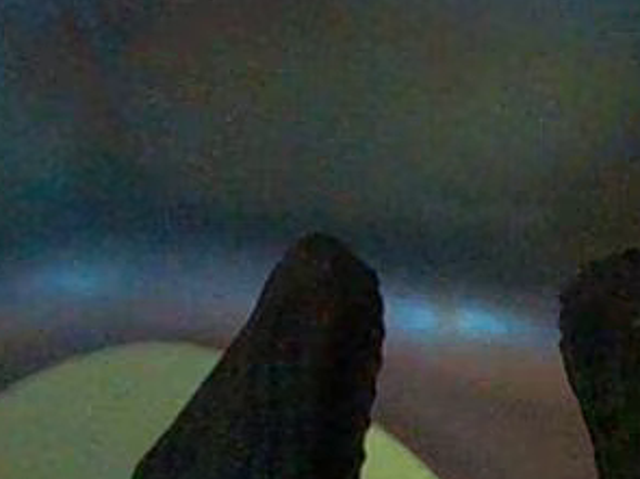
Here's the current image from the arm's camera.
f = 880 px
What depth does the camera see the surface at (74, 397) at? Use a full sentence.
The distance from the camera to the surface at (74, 397) comes out to 35 cm.

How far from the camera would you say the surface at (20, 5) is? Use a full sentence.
The surface at (20, 5) lies at roughly 30 cm from the camera.

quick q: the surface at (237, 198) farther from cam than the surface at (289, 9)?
yes

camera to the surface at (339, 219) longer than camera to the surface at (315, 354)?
yes

